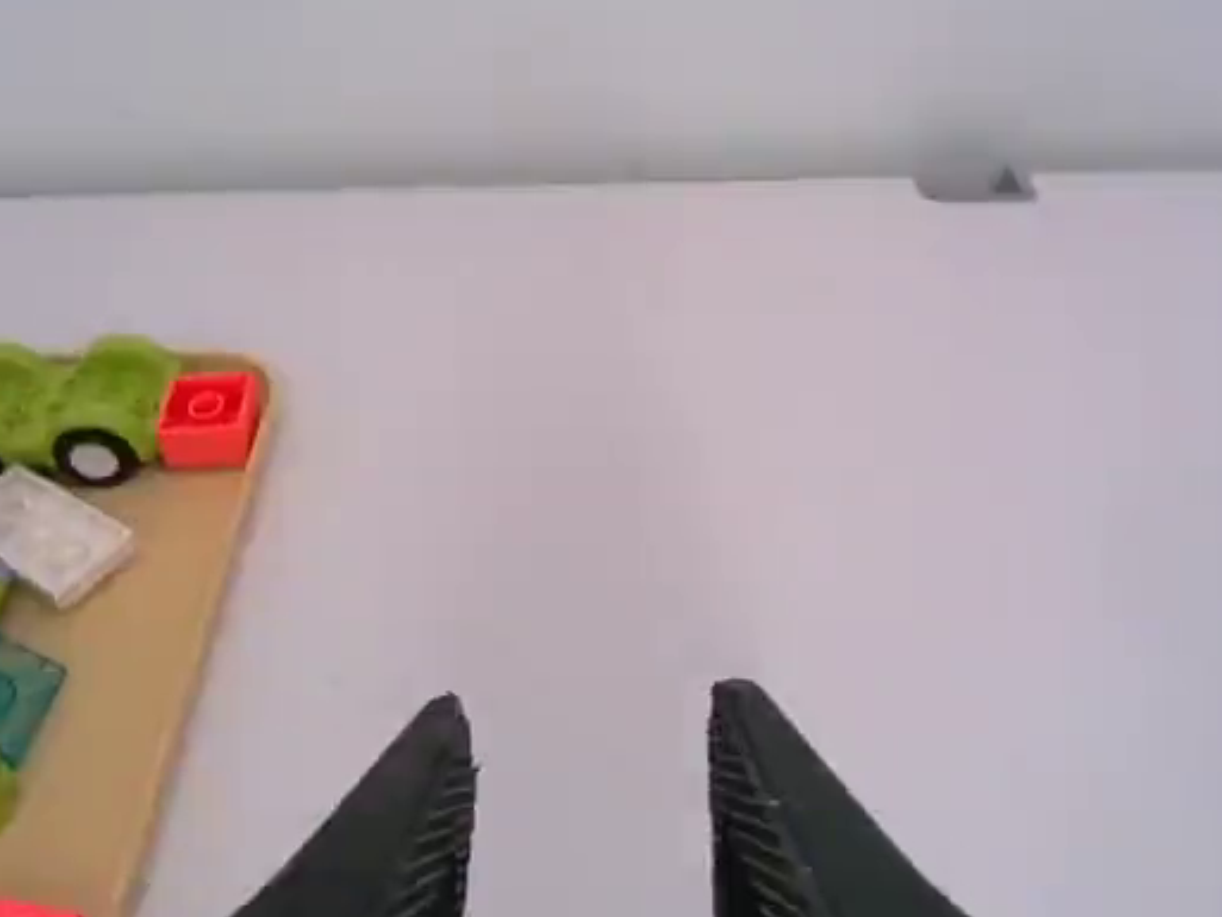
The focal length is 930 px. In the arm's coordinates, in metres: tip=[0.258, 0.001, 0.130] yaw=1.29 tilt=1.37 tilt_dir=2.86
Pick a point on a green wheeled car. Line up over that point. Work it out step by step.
Green wheeled car: at (41, 403)
Going straight down, the gripper lands: below the picture
Gap right in the picture: about -0.211 m
Gap up in the picture: about 0.226 m
Picture right, in the arm's axes = (cos(yaw), sin(yaw)) = (cos(1.29), sin(1.29)) = (0.277, 0.961)
Picture up, in the arm's axes = (-sin(yaw), cos(yaw)) = (-0.961, 0.277)
Move = gap right * picture right + gap up * picture up = -0.211 * (0.277, 0.961) + 0.226 * (-0.961, 0.277) = (-0.276, -0.140) m
Target = tip + move = (0.258, 0.001) + (-0.276, -0.140) = (-0.018, -0.139) m
Distance to move = sqrt((-0.276)^2 + (-0.140)^2) = 0.309 m
Lined up already (within 0.02 m)? 0.309 >= 0.02, so no
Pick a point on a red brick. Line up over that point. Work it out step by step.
Red brick: at (208, 418)
Going straight down, the gripper lands: below the picture
Gap right in the picture: about -0.147 m
Gap up in the picture: about 0.223 m
Picture right, in the arm's axes = (cos(yaw), sin(yaw)) = (cos(1.29), sin(1.29)) = (0.277, 0.961)
Picture up, in the arm's axes = (-sin(yaw), cos(yaw)) = (-0.961, 0.277)
Move = gap right * picture right + gap up * picture up = -0.147 * (0.277, 0.961) + 0.223 * (-0.961, 0.277) = (-0.255, -0.079) m
Target = tip + move = (0.258, 0.001) + (-0.255, -0.079) = (0.003, -0.078) m
Distance to move = sqrt((-0.255)^2 + (-0.079)^2) = 0.267 m
Lined up already (within 0.02 m)? 0.267 >= 0.02, so no
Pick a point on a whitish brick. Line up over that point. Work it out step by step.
Whitish brick: at (48, 529)
Going straight down, the gripper lands: below the picture
Gap right in the picture: about -0.190 m
Gap up in the picture: about 0.174 m
Picture right, in the arm's axes = (cos(yaw), sin(yaw)) = (cos(1.29), sin(1.29)) = (0.277, 0.961)
Picture up, in the arm's axes = (-sin(yaw), cos(yaw)) = (-0.961, 0.277)
Move = gap right * picture right + gap up * picture up = -0.190 * (0.277, 0.961) + 0.174 * (-0.961, 0.277) = (-0.220, -0.134) m
Target = tip + move = (0.258, 0.001) + (-0.220, -0.134) = (0.038, -0.133) m
Distance to move = sqrt((-0.220)^2 + (-0.134)^2) = 0.258 m
Lined up already (within 0.02 m)? 0.258 >= 0.02, so no
